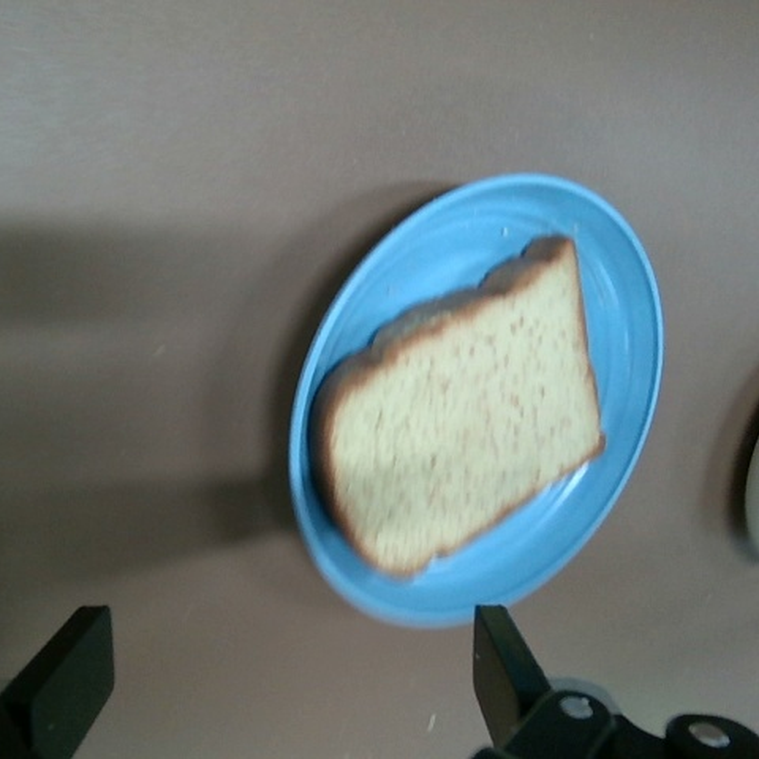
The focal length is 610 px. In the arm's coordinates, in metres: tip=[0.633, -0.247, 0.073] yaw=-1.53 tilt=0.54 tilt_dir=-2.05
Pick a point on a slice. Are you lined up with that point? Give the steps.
Slice: at (467, 410)
Where the gripper would land: (205, 484)
Error right in the image ≈ 0.109 m
Error up in the image ≈ 0.016 m
Image right, in the arm's axes = (cos(yaw), sin(yaw)) = (cos(-1.53), sin(-1.53)) = (0.041, -0.999)
Image up, in the arm's axes = (-sin(yaw), cos(yaw)) = (0.999, 0.041)
Move = error right * image right + error up * image up = 0.109 * (0.041, -0.999) + 0.016 * (0.999, 0.041) = (0.020, -0.108) m
Target = tip + move = (0.633, -0.247) + (0.020, -0.108) = (0.653, -0.355) m
Length of the move = sqrt(0.020^2 + (-0.108)^2) = 0.110 m
Lined up (within 0.02 m)? 0.110 >= 0.02, so no
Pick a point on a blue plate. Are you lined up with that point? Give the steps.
Blue plate: at (481, 222)
Where the gripper would land: (205, 484)
Error right in the image ≈ 0.121 m
Error up in the image ≈ 0.091 m
Image right, in the arm's axes = (cos(yaw), sin(yaw)) = (cos(-1.53), sin(-1.53)) = (0.041, -0.999)
Image up, in the arm's axes = (-sin(yaw), cos(yaw)) = (0.999, 0.041)
Move = error right * image right + error up * image up = 0.121 * (0.041, -0.999) + 0.091 * (0.999, 0.041) = (0.096, -0.117) m
Target = tip + move = (0.633, -0.247) + (0.096, -0.117) = (0.729, -0.364) m
Length of the move = sqrt(0.096^2 + (-0.117)^2) = 0.151 m
Lined up (within 0.02 m)? 0.151 >= 0.02, so no
